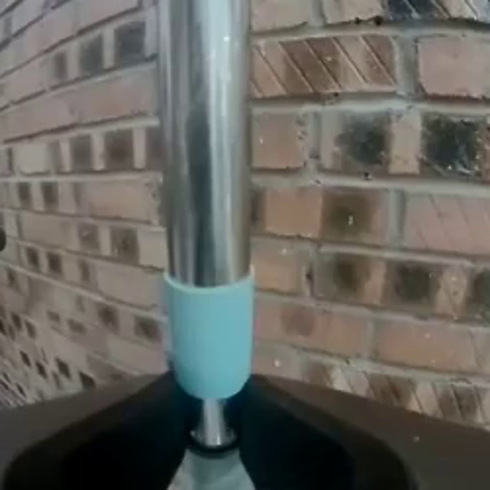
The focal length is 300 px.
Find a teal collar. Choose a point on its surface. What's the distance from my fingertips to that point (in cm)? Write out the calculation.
Where the fingertips would meet: pixel (198, 370), depth ≈ 10.7 cm
Teal collar: pixel (202, 338), depth ≈ 8.2 cm
Ahead = object depth - fingertip depth = 8.2 - 10.7 = -2.5 cm
Right of the fingertips ≈ 0.3 cm
Down from the fingertips ≈ -2.2 cm
Total distance = √(ahead² + right² + down²) = √((-2.5)² + 0.3² + (-2.2)²) = 3.3 cm
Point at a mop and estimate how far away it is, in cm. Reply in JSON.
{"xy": [202, 34], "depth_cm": 6.0}
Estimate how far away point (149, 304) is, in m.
0.377
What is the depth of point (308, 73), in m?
0.228
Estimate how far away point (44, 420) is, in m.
0.058
